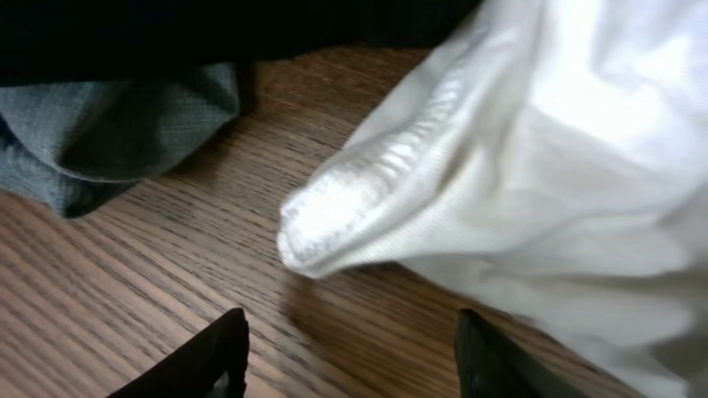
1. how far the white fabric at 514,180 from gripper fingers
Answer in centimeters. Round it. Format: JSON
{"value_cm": 6}
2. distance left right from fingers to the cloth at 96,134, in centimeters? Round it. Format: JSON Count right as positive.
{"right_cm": -6}
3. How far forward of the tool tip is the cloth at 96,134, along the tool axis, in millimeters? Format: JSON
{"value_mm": 10}
